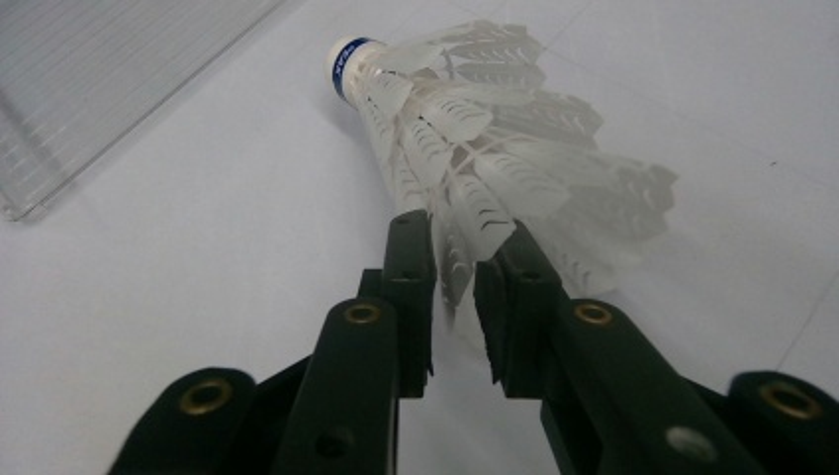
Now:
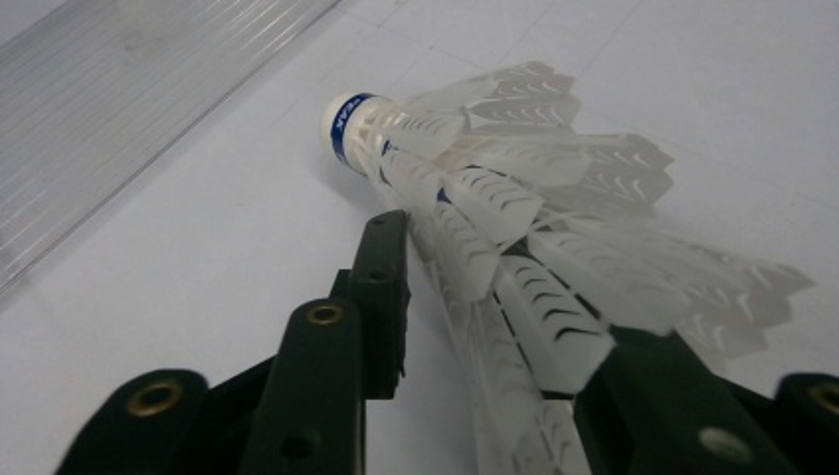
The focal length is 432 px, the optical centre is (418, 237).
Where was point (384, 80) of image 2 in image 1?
[387, 24]
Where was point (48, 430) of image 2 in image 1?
[97, 306]
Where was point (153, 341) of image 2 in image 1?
[179, 242]
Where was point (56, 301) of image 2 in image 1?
[97, 207]
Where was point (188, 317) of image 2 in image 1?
[209, 224]
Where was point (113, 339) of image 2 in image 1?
[146, 239]
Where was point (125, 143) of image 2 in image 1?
[152, 73]
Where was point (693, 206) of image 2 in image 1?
[646, 149]
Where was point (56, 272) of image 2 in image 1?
[96, 182]
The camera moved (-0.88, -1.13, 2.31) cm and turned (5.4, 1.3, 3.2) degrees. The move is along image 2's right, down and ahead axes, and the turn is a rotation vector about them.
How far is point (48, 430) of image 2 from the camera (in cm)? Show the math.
Same point in image 1: (97, 306)
Lens distortion: small
With the camera's turn undone = (97, 306) rotated by (-5.4, -1.3, -3.2) degrees = (80, 369)
Shift in y = 369 - 430 = -61 px
Pixels from centre = 369 - 237 = 132 px
Depth = (focal length * move down - pixels from centre * move ahead) / shift = (432 * (-1.13) - 132 * 2.31) / (-61) = (-488.16 - 304.92) / (-61) = -793.08 / (-61) = 13.0 cm
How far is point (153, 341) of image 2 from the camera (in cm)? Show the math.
Same point in image 1: (179, 242)
Lens distortion: small
With the camera's turn undone = (179, 242) rotated by (-5.4, -1.3, -3.2) degrees = (166, 297)
Shift in y = 297 - 341 = -44 px
Pixels from centre = 297 - 237 = 60 px
Depth = (focal length * move down - pixels from centre * move ahead) / shift = (432 * (-1.13) - 60 * 2.31) / (-44) = (-488.16 - 138.6) / (-44) = -626.76 / (-44) = 14.2 cm
